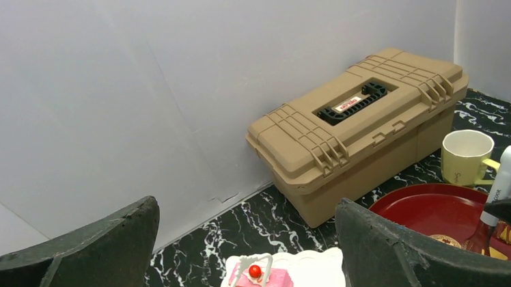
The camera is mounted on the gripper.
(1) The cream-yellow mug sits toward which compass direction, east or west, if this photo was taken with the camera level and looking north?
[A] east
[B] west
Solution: [A] east
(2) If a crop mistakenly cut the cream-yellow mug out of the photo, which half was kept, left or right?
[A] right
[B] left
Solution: [B] left
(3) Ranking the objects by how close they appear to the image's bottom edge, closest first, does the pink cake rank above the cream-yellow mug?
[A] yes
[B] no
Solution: [A] yes
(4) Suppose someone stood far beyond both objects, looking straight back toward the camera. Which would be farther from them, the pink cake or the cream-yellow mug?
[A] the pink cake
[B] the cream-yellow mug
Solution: [A] the pink cake
